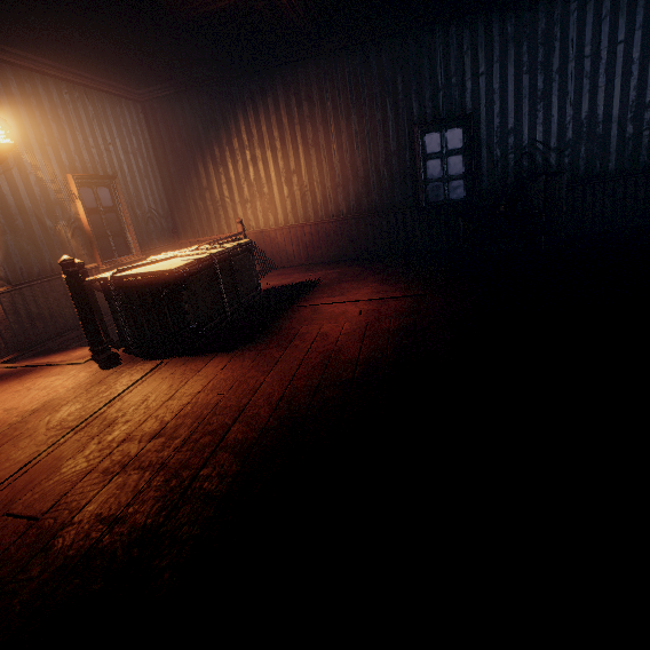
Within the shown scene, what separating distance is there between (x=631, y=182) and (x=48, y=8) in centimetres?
882

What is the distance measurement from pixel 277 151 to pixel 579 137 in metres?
5.37

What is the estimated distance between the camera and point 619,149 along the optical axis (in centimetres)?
611

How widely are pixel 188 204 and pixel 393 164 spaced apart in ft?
14.7

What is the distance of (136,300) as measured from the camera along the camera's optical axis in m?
3.95

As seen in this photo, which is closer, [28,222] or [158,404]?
[158,404]

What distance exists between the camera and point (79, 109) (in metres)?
5.94

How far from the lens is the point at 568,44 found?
18.8ft

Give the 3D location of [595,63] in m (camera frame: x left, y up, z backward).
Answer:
(-4.31, 4.17, -5.76)

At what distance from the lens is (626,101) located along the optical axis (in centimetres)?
586

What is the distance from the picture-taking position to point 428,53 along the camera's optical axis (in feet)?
20.1

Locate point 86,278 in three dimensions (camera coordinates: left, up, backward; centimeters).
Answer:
(289, 56, -436)

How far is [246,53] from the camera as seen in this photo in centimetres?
630

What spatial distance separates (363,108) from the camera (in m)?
6.62

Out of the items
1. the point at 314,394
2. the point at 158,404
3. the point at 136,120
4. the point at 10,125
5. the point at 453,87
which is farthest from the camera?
the point at 136,120

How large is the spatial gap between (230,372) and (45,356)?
3227 millimetres

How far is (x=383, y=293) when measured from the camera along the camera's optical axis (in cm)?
476

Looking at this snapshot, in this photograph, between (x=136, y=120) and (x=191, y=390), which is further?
(x=136, y=120)

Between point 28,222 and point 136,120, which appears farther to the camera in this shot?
point 136,120

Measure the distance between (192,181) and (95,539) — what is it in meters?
7.52

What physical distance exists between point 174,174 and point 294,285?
4.16m

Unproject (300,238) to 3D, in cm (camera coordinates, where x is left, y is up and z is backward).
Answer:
(53, 184, -770)

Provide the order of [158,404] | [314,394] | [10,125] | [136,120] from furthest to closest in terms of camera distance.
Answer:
[136,120], [10,125], [158,404], [314,394]
